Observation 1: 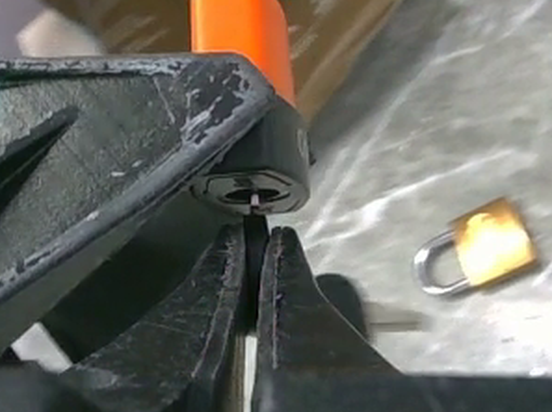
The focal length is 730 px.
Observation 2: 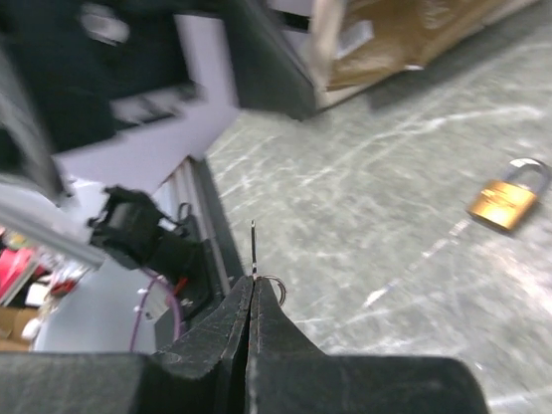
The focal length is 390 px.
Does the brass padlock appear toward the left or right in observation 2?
right
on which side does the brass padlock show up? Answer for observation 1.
right
